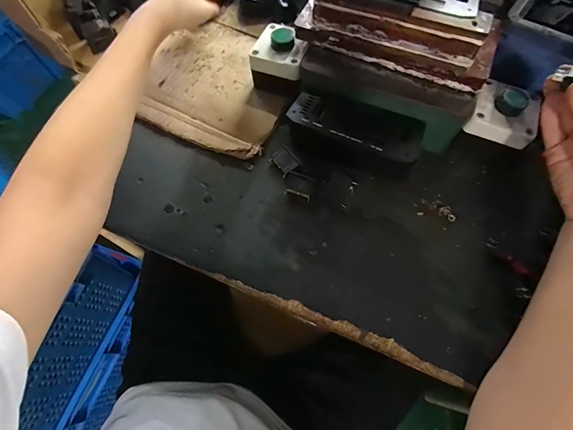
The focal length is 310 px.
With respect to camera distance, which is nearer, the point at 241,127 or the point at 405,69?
the point at 405,69

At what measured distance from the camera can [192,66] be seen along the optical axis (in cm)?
43.8

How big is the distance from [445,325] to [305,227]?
16.7 centimetres

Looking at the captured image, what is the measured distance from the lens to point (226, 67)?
43.9 cm

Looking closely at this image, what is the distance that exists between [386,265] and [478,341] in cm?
10.5

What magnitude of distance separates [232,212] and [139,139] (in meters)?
0.15

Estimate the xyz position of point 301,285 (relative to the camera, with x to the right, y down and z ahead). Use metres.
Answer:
(0.015, 0.072, 0.318)

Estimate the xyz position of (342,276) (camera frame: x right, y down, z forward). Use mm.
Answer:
(58, 63, 321)

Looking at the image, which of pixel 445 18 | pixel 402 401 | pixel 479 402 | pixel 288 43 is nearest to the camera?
pixel 479 402

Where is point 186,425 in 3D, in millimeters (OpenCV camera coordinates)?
(-113, 239, 354)

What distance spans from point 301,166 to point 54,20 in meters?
0.43

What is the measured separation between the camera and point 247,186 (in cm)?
36.9

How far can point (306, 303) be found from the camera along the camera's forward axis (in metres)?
0.31

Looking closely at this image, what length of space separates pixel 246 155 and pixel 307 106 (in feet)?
0.30

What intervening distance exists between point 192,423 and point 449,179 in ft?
1.34

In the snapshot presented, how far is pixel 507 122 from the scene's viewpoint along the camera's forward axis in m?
0.33

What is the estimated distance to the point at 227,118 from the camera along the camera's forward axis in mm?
406

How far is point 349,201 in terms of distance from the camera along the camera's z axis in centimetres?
35.0

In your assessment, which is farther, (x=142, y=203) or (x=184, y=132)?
(x=184, y=132)

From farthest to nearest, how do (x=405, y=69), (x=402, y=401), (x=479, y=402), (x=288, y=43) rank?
1. (x=402, y=401)
2. (x=288, y=43)
3. (x=405, y=69)
4. (x=479, y=402)

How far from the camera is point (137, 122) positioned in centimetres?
38.4

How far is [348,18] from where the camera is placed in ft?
1.09
